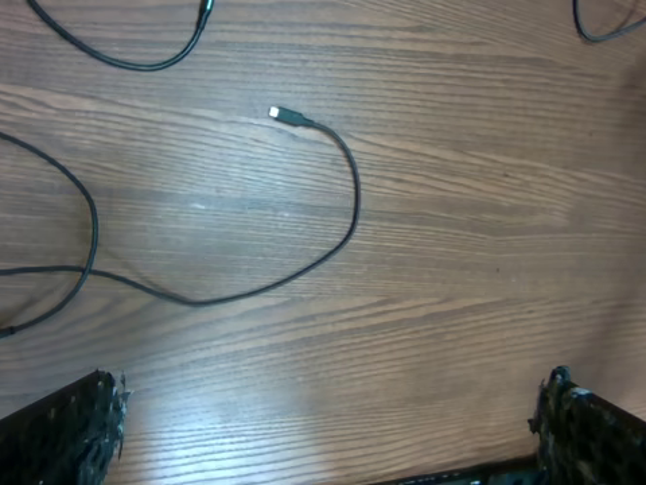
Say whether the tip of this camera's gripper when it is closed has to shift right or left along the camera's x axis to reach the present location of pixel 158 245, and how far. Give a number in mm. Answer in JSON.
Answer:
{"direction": "left", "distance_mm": 143}

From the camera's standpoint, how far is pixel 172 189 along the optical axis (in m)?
0.379

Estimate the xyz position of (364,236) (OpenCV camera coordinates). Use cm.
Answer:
(4.2, -0.6, 44.3)

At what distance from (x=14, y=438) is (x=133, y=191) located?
0.330m

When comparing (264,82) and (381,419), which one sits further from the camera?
(381,419)

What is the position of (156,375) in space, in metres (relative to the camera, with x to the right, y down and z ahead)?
(-0.147, 0.117, 0.389)

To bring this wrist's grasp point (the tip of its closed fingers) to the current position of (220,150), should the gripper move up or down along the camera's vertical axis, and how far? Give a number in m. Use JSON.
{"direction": "up", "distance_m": 0.115}

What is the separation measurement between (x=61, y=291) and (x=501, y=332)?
45.7 cm

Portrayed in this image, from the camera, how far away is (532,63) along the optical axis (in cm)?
49.4

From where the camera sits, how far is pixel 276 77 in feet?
1.312

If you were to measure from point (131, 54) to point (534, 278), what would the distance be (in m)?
0.487

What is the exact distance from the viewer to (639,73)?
0.553 m

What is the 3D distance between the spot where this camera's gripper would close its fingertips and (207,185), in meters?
0.322

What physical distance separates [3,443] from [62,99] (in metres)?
0.352

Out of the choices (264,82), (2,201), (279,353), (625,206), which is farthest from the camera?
(625,206)

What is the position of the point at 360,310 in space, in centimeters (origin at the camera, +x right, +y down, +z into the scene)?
(3.8, 7.0, 44.9)

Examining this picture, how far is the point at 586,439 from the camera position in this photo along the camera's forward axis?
7.9 cm

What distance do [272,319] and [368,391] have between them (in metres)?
0.134

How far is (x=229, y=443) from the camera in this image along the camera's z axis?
41.7 cm

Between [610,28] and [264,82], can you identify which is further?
[610,28]

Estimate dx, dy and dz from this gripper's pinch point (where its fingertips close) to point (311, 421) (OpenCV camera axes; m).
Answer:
(-0.013, 0.147, 0.347)

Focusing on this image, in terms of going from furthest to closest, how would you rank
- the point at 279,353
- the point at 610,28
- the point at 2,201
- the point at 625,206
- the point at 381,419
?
1. the point at 625,206
2. the point at 610,28
3. the point at 381,419
4. the point at 279,353
5. the point at 2,201

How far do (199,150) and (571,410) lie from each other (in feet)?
1.168

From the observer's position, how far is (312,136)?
0.416m

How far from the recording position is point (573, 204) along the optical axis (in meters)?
0.534

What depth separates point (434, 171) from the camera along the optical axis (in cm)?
46.4

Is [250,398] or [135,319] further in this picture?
[250,398]
